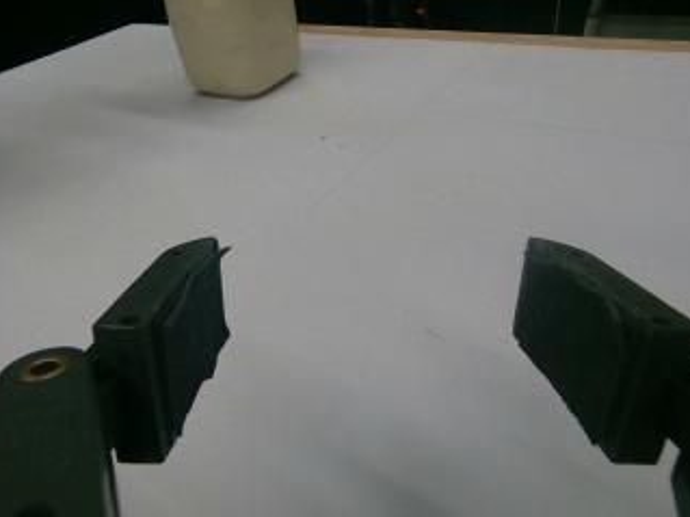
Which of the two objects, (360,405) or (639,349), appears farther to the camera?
(360,405)

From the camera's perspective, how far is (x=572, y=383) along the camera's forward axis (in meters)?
0.086

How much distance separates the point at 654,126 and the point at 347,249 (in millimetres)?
194

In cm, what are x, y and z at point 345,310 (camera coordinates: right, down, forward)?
(0.0, 2.0, 18.6)

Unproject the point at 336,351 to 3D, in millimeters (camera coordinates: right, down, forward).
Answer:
(-3, 34, 171)

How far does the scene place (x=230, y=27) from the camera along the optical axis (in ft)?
1.089

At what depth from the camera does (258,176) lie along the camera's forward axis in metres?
0.276

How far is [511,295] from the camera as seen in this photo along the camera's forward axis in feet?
0.596

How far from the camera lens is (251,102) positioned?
36.5 centimetres

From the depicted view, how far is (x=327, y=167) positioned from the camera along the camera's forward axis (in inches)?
10.80

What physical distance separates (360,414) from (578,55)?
0.346 m

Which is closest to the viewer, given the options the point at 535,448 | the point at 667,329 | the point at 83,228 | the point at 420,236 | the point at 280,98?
the point at 667,329

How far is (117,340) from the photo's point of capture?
0.067 metres

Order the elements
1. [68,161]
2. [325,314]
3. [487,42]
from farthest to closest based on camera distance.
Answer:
1. [487,42]
2. [68,161]
3. [325,314]

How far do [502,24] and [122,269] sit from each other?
5.308 ft

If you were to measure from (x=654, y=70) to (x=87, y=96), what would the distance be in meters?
0.462

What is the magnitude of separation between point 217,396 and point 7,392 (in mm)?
105

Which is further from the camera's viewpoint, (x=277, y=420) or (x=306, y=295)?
(x=306, y=295)

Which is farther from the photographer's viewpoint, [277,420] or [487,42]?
[487,42]

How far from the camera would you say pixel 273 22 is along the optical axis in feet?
1.160

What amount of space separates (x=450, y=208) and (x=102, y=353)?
0.617 feet

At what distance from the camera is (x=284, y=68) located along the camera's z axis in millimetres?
378

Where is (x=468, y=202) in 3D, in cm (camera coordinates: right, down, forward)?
(6.0, -2.8, 23.2)
